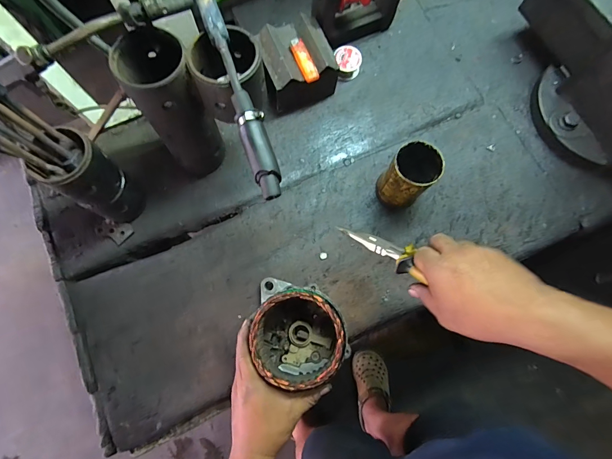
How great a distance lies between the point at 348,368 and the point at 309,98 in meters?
1.019

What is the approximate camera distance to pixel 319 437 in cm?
72.0

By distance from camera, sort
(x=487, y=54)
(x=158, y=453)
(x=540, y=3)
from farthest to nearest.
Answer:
1. (x=158, y=453)
2. (x=487, y=54)
3. (x=540, y=3)

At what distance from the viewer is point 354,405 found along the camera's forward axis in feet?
4.004

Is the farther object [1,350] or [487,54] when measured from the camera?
[1,350]

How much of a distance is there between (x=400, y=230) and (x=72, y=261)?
1.859 feet

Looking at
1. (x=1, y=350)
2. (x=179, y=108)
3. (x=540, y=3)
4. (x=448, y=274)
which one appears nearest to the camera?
(x=448, y=274)

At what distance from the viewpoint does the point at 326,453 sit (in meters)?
0.687

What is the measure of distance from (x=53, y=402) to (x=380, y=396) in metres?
1.240

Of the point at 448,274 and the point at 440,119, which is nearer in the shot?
the point at 448,274

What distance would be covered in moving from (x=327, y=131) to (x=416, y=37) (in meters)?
0.296

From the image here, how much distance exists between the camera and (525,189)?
1.989ft

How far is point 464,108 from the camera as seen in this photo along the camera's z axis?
64.5 cm

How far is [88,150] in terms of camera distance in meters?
0.425

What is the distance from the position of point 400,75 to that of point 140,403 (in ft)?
2.457

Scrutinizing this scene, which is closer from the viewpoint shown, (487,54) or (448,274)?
(448,274)

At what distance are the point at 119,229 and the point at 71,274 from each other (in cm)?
10.5

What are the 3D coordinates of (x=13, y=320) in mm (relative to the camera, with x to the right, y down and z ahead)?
(-1302, 404, 1472)

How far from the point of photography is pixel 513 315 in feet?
0.969

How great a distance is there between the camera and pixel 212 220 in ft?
1.967

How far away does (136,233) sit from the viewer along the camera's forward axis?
1.880ft

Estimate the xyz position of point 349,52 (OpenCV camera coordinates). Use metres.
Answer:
(0.085, -0.344, 0.642)

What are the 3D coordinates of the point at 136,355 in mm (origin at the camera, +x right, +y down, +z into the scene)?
(-272, 202, 532)
